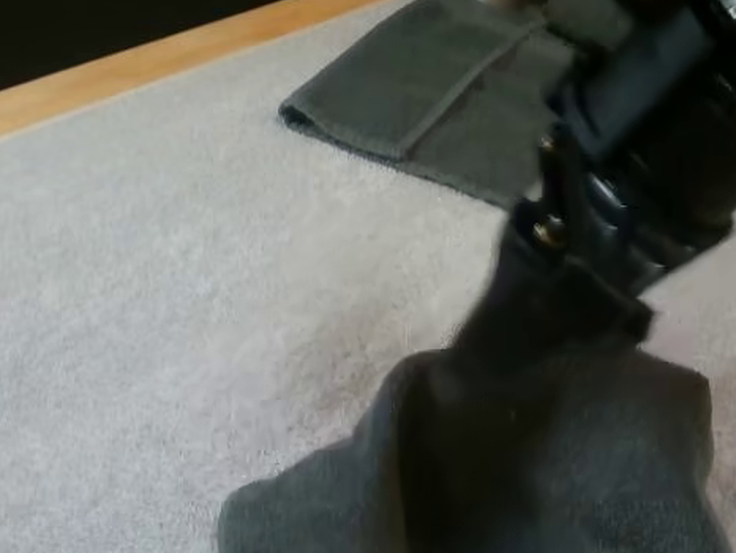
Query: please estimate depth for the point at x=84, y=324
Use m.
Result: Roughly 0.525 m
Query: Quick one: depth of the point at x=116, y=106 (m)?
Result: Roughly 0.663 m
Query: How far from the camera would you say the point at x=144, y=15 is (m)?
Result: Roughly 0.846 m
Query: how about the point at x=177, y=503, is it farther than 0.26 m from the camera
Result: Yep
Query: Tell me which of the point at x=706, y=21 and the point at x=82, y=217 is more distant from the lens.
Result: The point at x=82, y=217
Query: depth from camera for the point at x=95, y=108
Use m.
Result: Roughly 0.661 m
